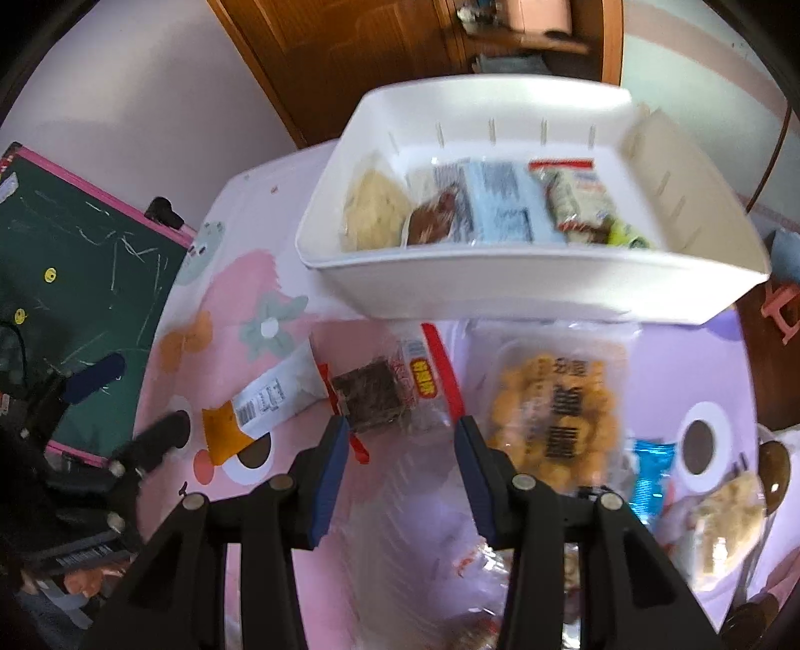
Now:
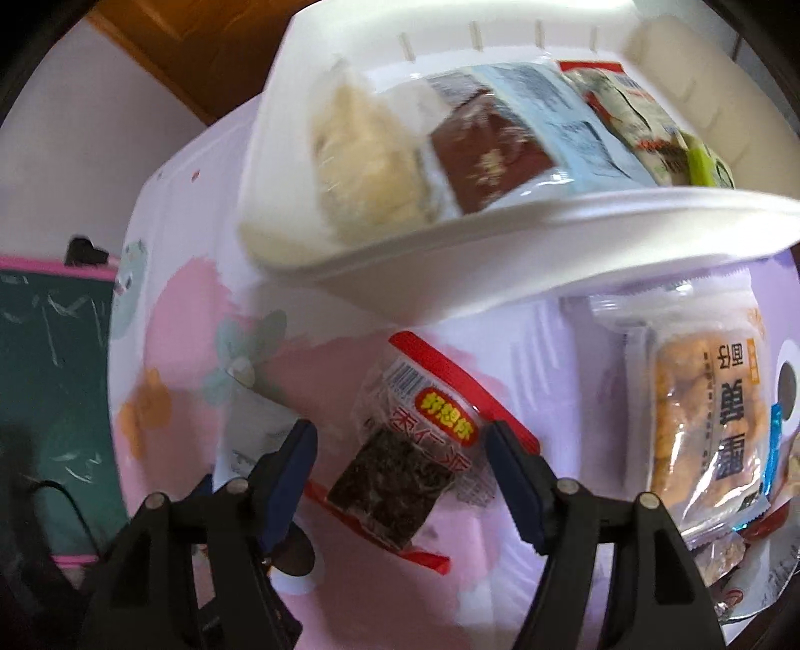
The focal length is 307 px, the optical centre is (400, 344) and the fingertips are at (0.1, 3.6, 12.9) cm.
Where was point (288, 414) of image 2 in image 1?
[290, 355]
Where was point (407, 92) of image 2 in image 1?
[421, 174]
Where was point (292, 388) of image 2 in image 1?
[298, 342]
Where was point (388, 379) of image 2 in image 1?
[357, 349]
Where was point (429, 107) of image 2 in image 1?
[429, 188]
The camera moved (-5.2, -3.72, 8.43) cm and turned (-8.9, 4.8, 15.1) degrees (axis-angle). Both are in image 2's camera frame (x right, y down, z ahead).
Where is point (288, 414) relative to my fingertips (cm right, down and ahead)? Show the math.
Match in image 1: (290, 355)
Lens distortion: small
Without the rotation = (290, 355) rotated by (8.9, -4.8, -15.1) degrees = (261, 340)
Disparity in y = 340 - 414 = -74 px
Pixels from centre = 340 - 344 = -4 px
Depth = (focal length * move down - pixels from centre * move ahead) / disparity = (307 * (-3.72) - (-4) * 8.43) / (-74) = (-1142.04 - (-33.72)) / (-74) = -1108.32 / (-74) = 15.0 cm
Right of the camera ~ -5.9 cm
Down from the camera ~ 3.6 cm
Offset = (right, down, depth) - fingertips = (-5.9, 3.6, 15.0) - (0.1, 3.6, 12.9) = (-6.0, 0.0, 2.1) cm
Between the fingers? no
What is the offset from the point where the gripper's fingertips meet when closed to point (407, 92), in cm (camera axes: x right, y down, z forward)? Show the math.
Match in image 1: (421, 174)
Lens distortion: too large to triangulate
Depth by eye ~ 13.8 cm
Right of the camera ~ 0.4 cm
Down from the camera ~ -15.2 cm
Offset = (right, down, depth) - fingertips = (0.4, -15.2, 13.8) - (0.1, 3.6, 12.9) = (0.3, -18.8, 0.9) cm
Between the fingers? no
